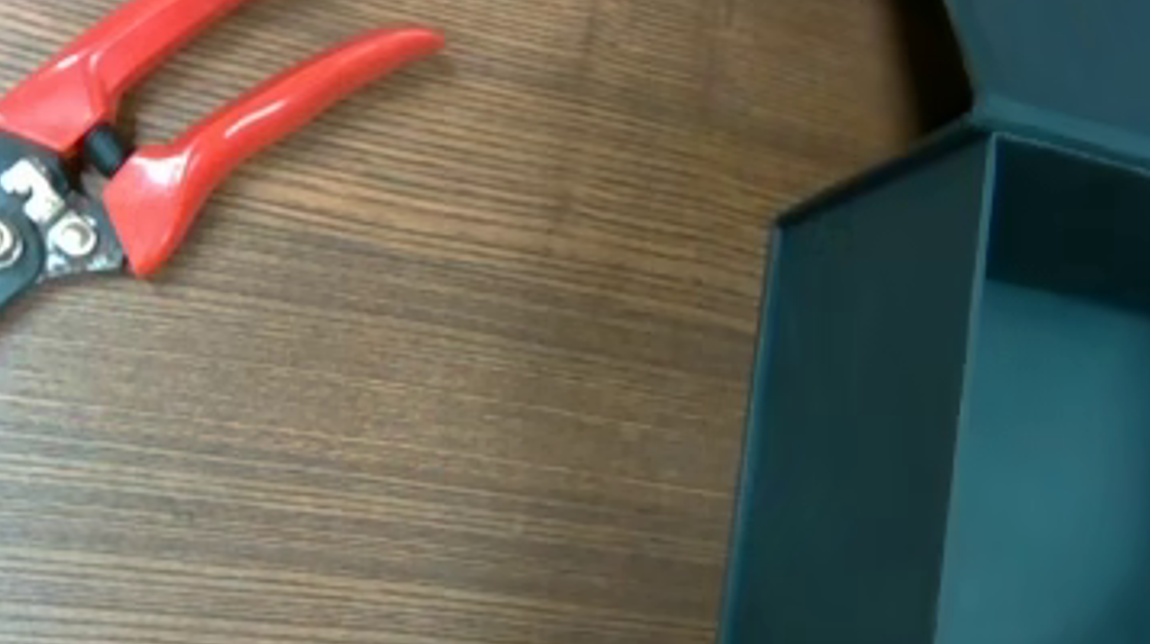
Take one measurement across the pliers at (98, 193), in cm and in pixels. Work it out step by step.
True span ≈ 5.1 cm
Opposite edges: (14, 87), (158, 269)
Span in the image = √((158 - 14)² + (269 - 87)²) = 232 px
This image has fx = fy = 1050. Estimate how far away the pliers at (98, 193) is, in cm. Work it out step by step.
Distance = focal length × true span / span in the image = 1050 × 5.1 / 232 = 23.1 cm
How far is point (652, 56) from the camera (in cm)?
28.5
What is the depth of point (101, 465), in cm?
24.9
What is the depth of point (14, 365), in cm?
24.6
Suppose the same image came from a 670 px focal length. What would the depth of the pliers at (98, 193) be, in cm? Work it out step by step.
Distance = focal length × true span / span in the image = 670 × 5.1 / 232 = 14.7 cm
